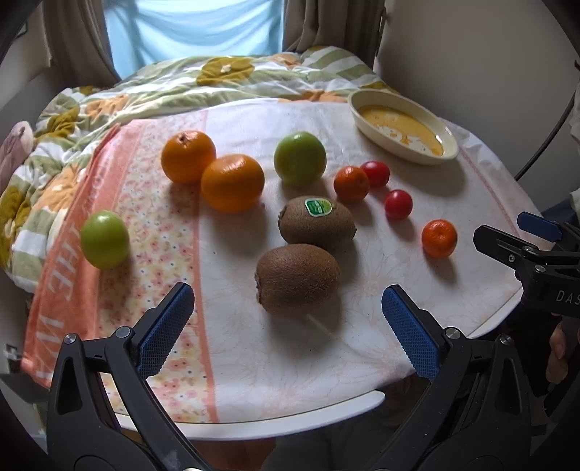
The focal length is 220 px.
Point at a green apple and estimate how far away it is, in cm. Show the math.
Position in the image: (299, 156)
Endpoints: (274, 166), (325, 151)
Apparent size = √((325 − 274)² + (166 − 151)²) = 53 px
Physical size ≈ 5.2 cm
Distance from the camera = focal length × physical size / apparent size = 220 × 5.2 / 53 = 21.6 cm
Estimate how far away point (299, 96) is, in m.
0.716
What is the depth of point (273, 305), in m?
0.136
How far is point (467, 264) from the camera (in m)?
0.190
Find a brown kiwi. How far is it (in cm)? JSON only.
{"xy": [297, 277], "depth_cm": 13.5}
